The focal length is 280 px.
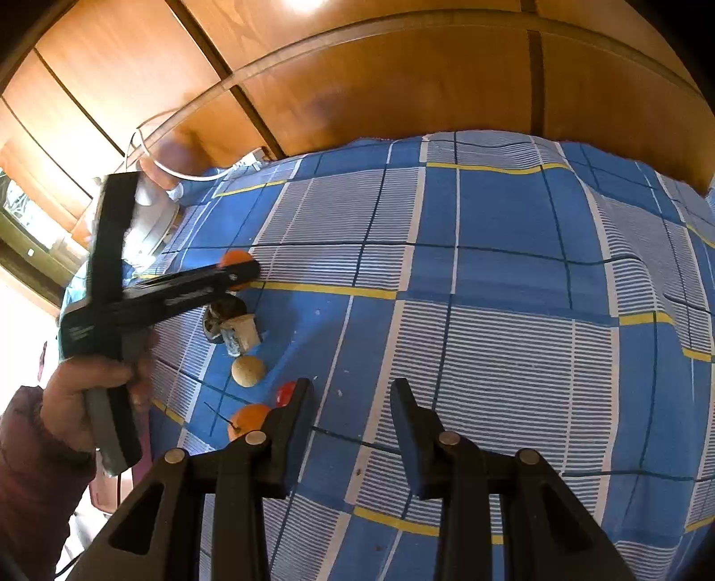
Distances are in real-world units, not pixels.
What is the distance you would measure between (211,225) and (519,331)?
39.1cm

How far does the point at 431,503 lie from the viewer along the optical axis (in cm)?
13.3

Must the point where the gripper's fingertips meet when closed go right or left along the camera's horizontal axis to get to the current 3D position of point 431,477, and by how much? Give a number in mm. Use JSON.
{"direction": "right", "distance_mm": 22}

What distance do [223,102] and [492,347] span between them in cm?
46.4

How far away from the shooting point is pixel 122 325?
0.117 meters

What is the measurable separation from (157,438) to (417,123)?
0.488 metres

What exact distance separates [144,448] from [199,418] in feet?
0.305

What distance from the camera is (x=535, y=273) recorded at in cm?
17.2

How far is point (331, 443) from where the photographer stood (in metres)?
0.173

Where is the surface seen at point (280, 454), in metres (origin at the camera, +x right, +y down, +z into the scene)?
(-0.021, 0.042, 0.072)

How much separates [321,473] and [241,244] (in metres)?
0.257

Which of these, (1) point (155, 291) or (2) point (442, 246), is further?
(2) point (442, 246)

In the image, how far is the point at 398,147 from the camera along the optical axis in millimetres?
275

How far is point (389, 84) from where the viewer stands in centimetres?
24.3

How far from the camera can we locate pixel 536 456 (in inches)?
2.50

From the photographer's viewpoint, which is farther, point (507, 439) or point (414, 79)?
point (414, 79)

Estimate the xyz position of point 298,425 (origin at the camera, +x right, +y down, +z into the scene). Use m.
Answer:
(-0.018, 0.039, 0.088)

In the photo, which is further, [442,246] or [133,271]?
[133,271]

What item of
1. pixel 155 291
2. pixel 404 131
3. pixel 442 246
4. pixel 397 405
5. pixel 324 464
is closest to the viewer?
pixel 397 405

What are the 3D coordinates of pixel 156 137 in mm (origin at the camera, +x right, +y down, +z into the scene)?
(-381, -341, 352)

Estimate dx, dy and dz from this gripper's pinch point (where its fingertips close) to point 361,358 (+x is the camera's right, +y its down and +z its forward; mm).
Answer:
(6, -4, 65)

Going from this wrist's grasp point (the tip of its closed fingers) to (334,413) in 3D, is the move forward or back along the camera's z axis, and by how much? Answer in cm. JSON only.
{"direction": "forward", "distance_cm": 5.3}

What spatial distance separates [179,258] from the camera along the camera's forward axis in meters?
0.341

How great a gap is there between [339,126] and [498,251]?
0.919 ft

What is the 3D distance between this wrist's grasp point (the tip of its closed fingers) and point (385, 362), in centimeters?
6.1

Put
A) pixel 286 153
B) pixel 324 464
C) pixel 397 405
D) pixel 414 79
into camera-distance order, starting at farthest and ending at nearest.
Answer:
1. pixel 286 153
2. pixel 414 79
3. pixel 324 464
4. pixel 397 405

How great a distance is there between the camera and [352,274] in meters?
0.227
